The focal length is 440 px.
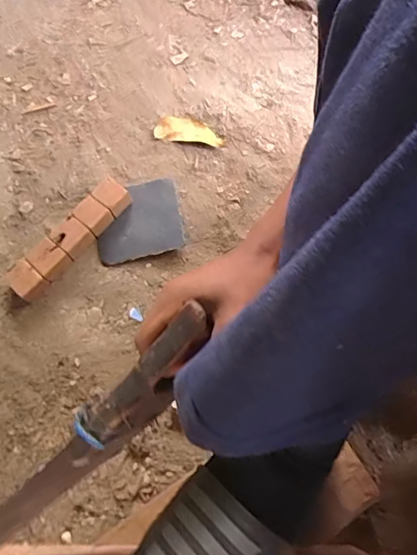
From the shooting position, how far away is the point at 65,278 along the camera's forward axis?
0.591 m

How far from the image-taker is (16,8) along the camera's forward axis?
742 mm

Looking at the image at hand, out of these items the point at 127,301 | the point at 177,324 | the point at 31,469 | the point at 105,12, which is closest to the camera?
the point at 177,324

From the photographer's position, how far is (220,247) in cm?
59.5

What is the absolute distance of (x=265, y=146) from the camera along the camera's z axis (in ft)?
2.093

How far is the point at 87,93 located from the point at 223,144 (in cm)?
24.1

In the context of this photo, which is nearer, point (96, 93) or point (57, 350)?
point (57, 350)

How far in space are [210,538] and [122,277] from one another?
33.2 cm

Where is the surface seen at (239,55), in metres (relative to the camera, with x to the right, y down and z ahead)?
(0.053, -0.384, 0.717)

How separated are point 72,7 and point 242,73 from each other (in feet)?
1.131

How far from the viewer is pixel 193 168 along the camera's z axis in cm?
63.6

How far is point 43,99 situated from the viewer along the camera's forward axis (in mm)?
683

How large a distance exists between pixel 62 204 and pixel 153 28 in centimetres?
37.1

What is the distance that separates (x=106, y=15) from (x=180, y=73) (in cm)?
19.5

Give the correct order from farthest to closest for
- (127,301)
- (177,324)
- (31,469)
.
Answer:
(127,301), (31,469), (177,324)

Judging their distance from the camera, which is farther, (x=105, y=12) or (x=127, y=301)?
(x=105, y=12)

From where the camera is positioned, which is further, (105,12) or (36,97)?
(105,12)

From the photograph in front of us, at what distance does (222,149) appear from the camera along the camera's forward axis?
0.644 metres

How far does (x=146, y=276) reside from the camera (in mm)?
586

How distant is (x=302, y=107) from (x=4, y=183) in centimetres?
45.6

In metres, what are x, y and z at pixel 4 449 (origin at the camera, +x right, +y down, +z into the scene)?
(-0.221, 0.182, 0.518)

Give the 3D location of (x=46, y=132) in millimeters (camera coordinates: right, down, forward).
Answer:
(-248, -224, 663)

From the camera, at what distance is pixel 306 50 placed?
2.333 feet
